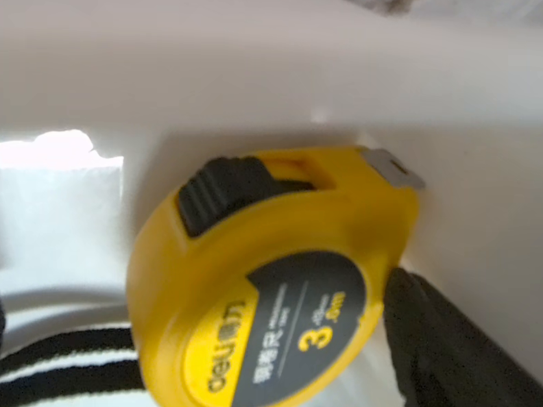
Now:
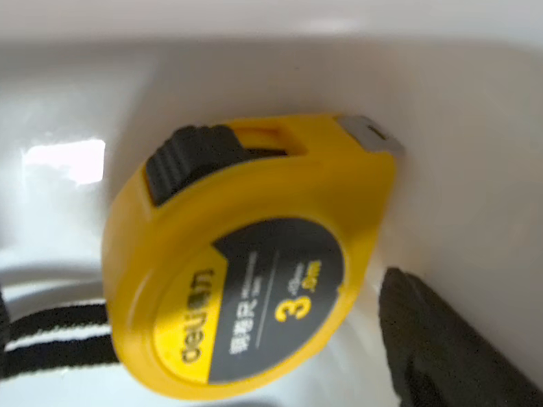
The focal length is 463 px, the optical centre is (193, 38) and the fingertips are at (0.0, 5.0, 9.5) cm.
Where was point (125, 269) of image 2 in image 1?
[156, 299]
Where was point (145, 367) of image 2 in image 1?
[172, 396]
